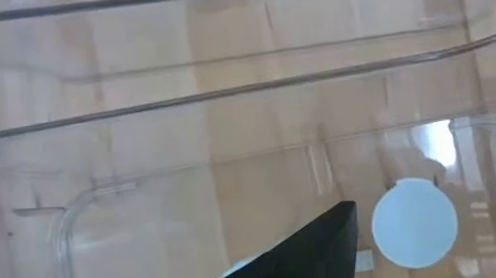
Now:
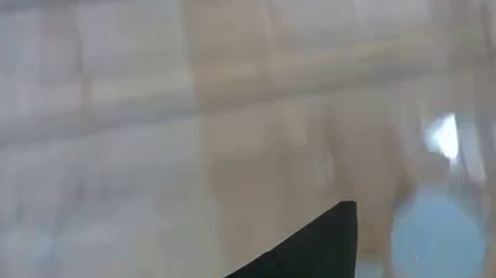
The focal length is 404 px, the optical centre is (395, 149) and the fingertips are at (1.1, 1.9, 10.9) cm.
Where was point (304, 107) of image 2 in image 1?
[299, 113]
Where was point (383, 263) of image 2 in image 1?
[370, 248]
